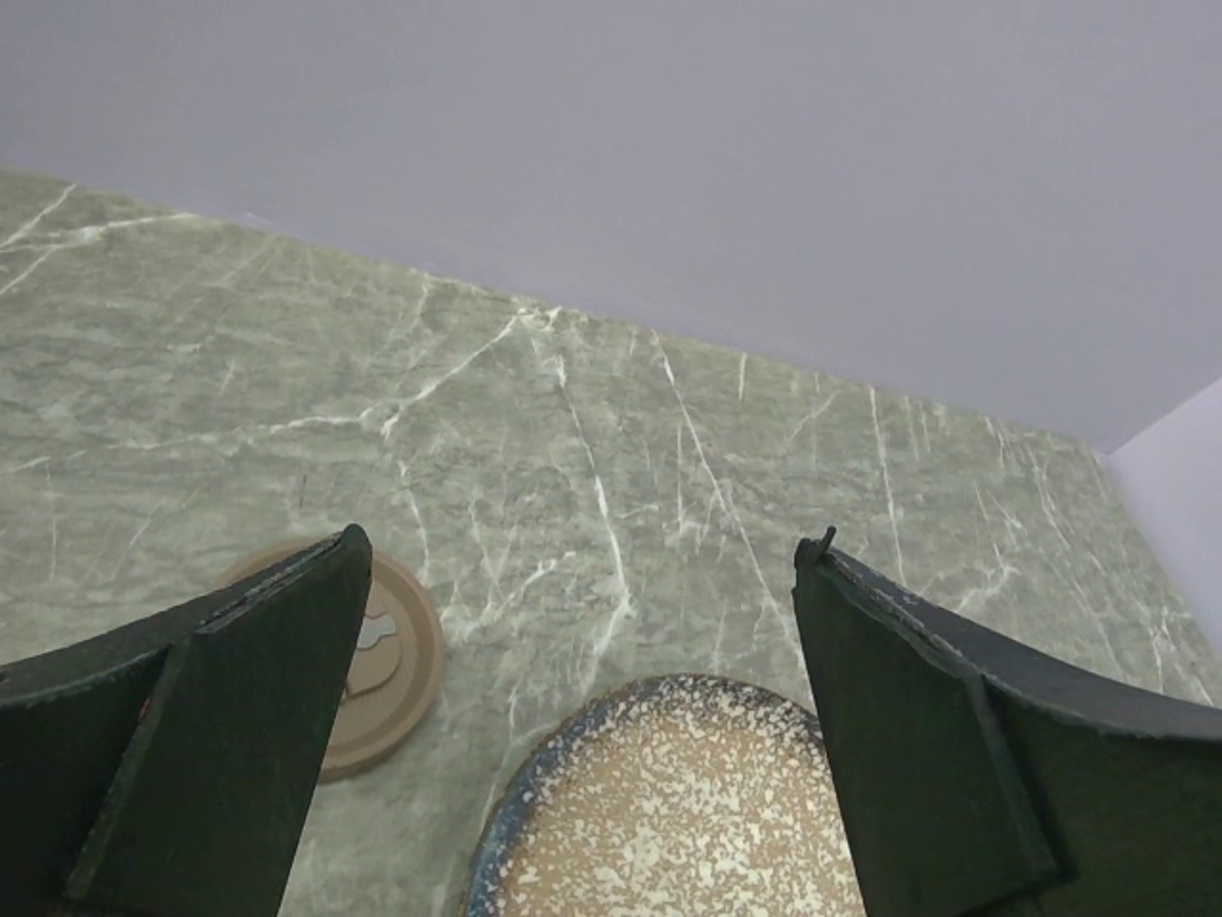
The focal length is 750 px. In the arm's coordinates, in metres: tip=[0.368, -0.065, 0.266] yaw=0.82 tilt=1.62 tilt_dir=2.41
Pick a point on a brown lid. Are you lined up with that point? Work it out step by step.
Brown lid: pixel (396, 660)
Where the gripper would land, going straight down: (357, 860)
Offset right in the picture ≈ -0.005 m, after correcting for the viewing angle (in raw pixels, the point is right of the landing spot)
Offset up in the picture ≈ 0.084 m
Picture right, in the arm's axes = (cos(yaw), sin(yaw)) = (cos(0.82), sin(0.82)) = (0.682, 0.731)
Picture up, in the arm's axes = (-sin(yaw), cos(yaw)) = (-0.731, 0.682)
Move = offset right * picture right + offset up * picture up = -0.005 * (0.682, 0.731) + 0.084 * (-0.731, 0.682) = (-0.065, 0.054) m
Target = tip + move = (0.368, -0.065) + (-0.065, 0.054) = (0.303, -0.011) m
Length of the move = sqrt((-0.065)^2 + 0.054^2) = 0.085 m
Lined up (within 0.02 m)? 0.085 >= 0.02, so no
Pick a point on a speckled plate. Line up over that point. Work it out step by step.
Speckled plate: pixel (680, 797)
Where the gripper would land, going straight down: (357, 860)
Offset right in the picture ≈ 0.154 m
Offset up in the picture ≈ 0.046 m
Picture right, in the arm's axes = (cos(yaw), sin(yaw)) = (cos(0.82), sin(0.82)) = (0.682, 0.731)
Picture up, in the arm's axes = (-sin(yaw), cos(yaw)) = (-0.731, 0.682)
Move = offset right * picture right + offset up * picture up = 0.154 * (0.682, 0.731) + 0.046 * (-0.731, 0.682) = (0.071, 0.144) m
Target = tip + move = (0.368, -0.065) + (0.071, 0.144) = (0.439, 0.079) m
Length of the move = sqrt(0.071^2 + 0.144^2) = 0.161 m
Lined up to begin with (within 0.02 m)? 0.161 >= 0.02, so no
